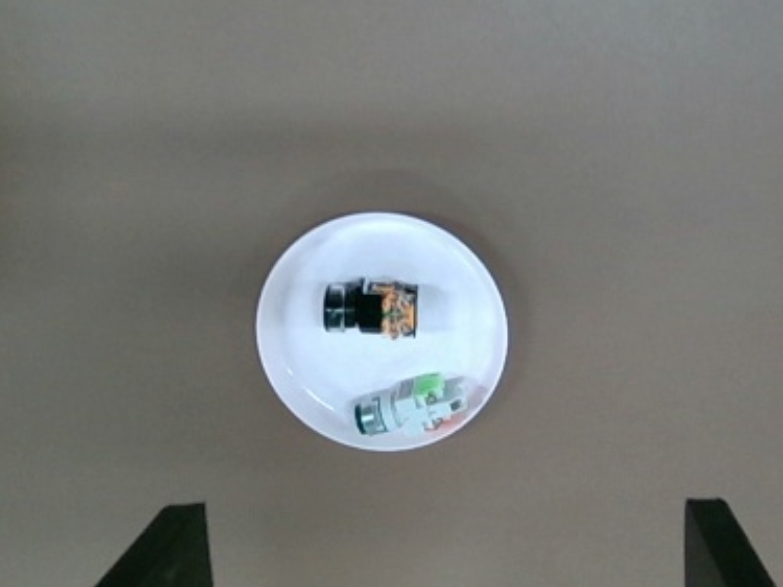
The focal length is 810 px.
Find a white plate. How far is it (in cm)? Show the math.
Pixel: (316, 366)
Edge pixels: (257, 332), (506, 332)
Span in pixels = 506 − 257 = 249 px
Actual span ≈ 18.3 cm
Distance from the camera = focal length × actual span ÷ span in pixels = 810 × 18.3 ÷ 249 = 59.5 cm
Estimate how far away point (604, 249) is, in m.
0.594
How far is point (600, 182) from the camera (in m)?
0.583
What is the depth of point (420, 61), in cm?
56.5
